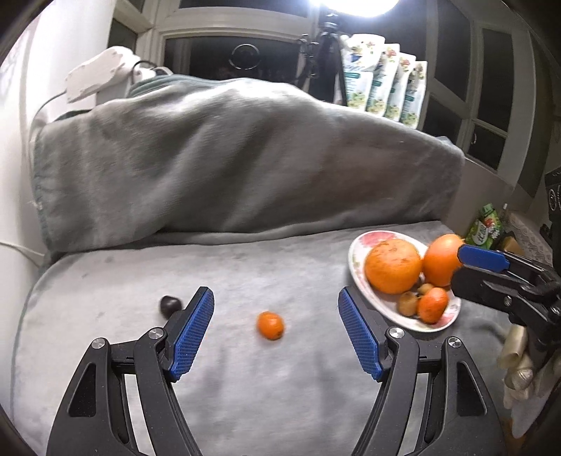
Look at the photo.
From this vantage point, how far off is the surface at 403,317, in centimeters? about 20.1cm
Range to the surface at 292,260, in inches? about 11.0in
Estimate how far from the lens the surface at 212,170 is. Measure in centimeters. about 23.3cm
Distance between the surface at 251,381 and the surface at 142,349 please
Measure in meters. about 0.125m
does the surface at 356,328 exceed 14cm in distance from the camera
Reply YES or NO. NO
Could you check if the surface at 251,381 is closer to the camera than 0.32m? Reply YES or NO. YES
